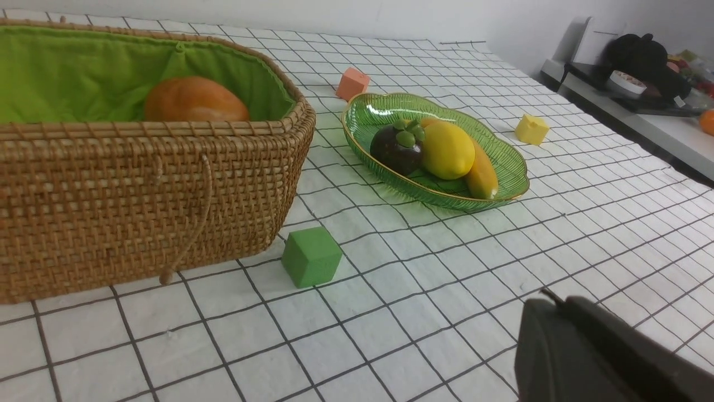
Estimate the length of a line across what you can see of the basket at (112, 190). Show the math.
Actual span ≈ 20.7 cm
Edge pixels: (158, 33), (158, 276)
Span in the image = 276 - 33 = 243 px
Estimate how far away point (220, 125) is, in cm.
35.0
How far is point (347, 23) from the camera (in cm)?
101.2
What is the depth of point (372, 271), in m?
0.480
